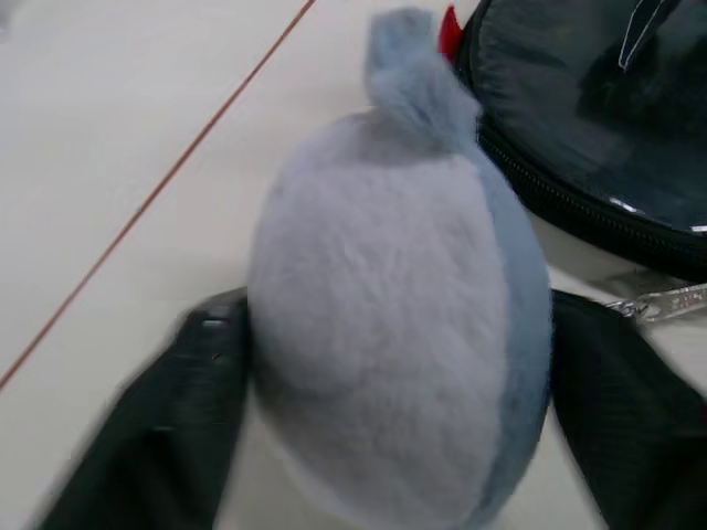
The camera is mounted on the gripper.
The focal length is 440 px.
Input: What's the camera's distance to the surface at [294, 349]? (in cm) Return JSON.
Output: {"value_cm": 7.4}
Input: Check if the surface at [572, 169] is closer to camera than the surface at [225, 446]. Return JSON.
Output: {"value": false}
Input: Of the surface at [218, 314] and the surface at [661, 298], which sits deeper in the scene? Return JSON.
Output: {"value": "surface at [661, 298]"}
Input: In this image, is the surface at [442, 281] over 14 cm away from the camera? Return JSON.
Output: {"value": false}
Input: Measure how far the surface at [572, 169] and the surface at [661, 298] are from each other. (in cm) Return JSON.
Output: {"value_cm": 4.8}
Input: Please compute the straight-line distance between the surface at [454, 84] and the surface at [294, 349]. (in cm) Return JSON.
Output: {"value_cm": 5.2}
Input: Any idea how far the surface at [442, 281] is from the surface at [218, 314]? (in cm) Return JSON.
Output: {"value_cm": 4.1}
